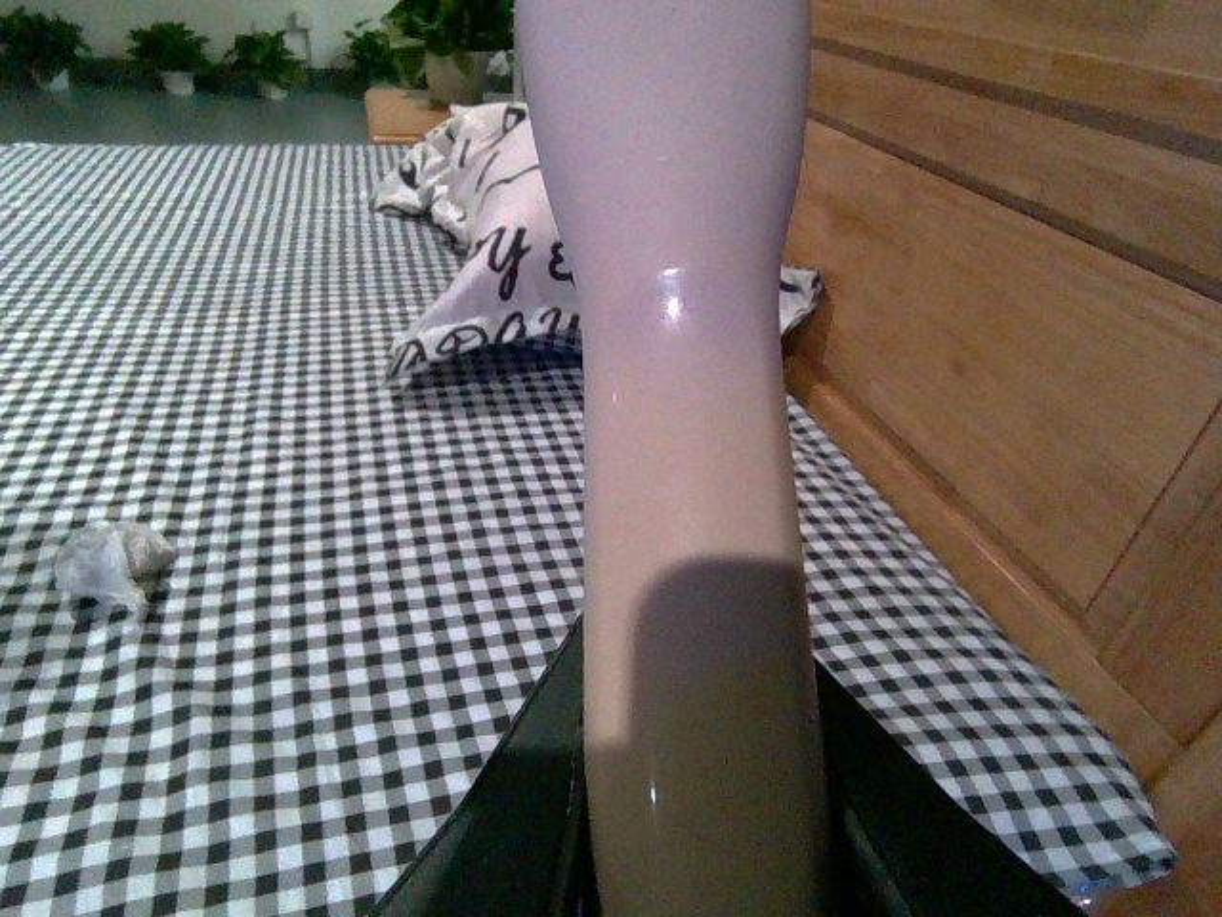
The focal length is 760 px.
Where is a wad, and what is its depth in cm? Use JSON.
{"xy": [111, 566], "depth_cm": 45.7}
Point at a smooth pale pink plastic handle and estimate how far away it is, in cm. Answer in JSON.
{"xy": [678, 383], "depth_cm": 8.2}
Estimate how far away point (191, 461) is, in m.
0.598
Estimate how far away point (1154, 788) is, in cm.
43.0
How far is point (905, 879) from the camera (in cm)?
6.7
